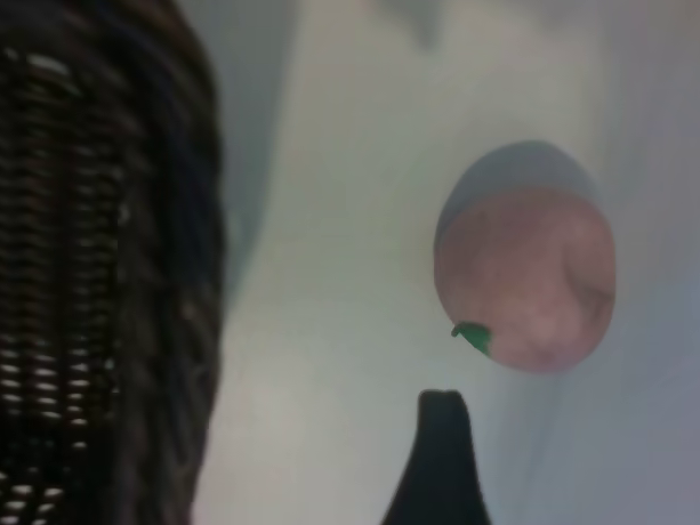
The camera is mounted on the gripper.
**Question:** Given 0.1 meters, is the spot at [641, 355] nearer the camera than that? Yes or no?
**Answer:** No

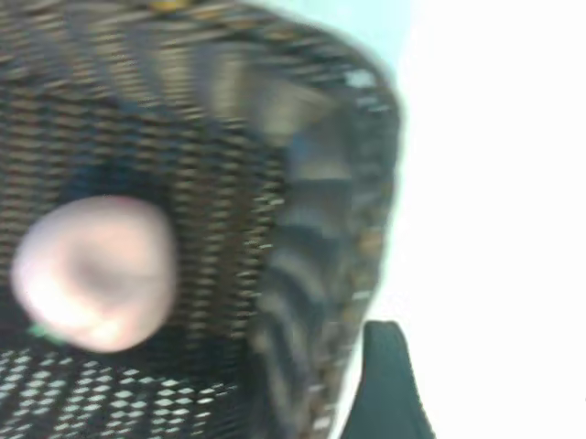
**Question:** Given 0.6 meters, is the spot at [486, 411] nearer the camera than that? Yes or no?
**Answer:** Yes

